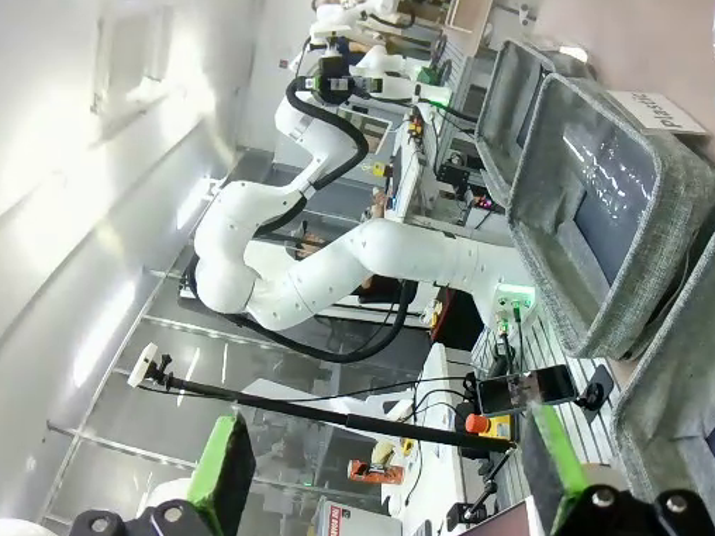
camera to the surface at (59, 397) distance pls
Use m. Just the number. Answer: 3.016
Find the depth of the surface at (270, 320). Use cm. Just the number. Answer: 106.1
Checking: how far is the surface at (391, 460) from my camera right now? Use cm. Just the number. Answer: 143.1
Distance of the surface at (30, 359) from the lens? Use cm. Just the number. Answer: 269.0
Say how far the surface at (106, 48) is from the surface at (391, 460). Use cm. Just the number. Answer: 281.0
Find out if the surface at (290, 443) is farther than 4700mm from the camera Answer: no
